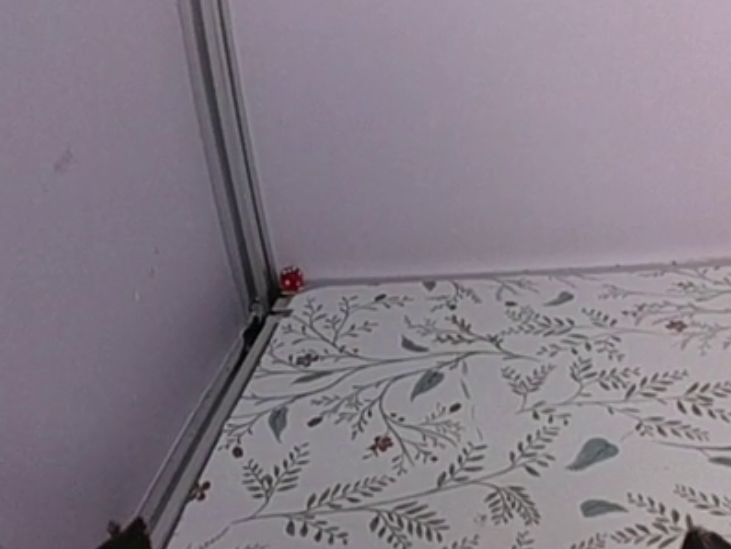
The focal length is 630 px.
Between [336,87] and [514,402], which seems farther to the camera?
[336,87]

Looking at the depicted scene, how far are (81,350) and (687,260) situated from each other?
48.2 centimetres

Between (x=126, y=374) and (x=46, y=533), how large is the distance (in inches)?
4.69

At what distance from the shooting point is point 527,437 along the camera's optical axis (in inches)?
13.11

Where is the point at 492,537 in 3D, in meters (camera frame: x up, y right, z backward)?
(-0.125, 0.059, -0.276)

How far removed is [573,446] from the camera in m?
0.319

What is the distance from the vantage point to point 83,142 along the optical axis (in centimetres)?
34.5

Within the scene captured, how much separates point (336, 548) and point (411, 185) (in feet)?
1.054

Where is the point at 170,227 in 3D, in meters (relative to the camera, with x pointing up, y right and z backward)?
(0.034, -0.145, -0.450)

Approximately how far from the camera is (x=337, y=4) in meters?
0.467

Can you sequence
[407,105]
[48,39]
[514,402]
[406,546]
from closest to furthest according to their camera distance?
[406,546] → [48,39] → [514,402] → [407,105]

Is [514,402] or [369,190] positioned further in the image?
[369,190]

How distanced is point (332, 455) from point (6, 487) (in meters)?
0.178

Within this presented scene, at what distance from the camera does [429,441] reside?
1.127 feet

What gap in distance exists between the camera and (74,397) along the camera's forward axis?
32.7 cm

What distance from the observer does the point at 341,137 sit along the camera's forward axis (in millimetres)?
516

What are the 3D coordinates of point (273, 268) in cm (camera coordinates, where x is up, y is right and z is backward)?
(0.6, -8.5, -57.7)

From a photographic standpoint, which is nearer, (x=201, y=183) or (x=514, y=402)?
(x=514, y=402)

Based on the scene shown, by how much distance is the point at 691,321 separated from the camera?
0.401 m

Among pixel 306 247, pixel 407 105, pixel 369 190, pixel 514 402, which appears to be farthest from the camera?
pixel 306 247

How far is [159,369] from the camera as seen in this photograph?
42.0 centimetres

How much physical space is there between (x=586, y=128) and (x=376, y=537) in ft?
1.159

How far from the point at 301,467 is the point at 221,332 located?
0.680 feet
